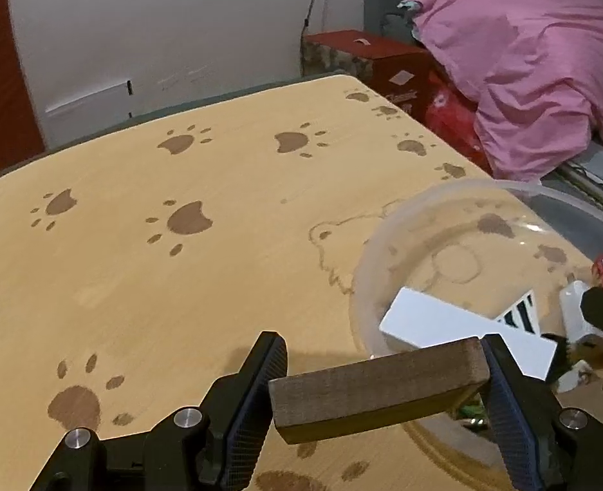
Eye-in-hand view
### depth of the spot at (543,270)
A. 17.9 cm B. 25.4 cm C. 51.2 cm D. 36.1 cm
B. 25.4 cm

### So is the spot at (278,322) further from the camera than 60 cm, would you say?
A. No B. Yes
A. No

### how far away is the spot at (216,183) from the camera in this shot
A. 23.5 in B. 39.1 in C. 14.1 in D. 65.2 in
C. 14.1 in

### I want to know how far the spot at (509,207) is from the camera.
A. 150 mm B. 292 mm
B. 292 mm

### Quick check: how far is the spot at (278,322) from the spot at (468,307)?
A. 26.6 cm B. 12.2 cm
B. 12.2 cm

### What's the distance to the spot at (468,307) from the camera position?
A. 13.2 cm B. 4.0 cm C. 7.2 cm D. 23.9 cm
D. 23.9 cm

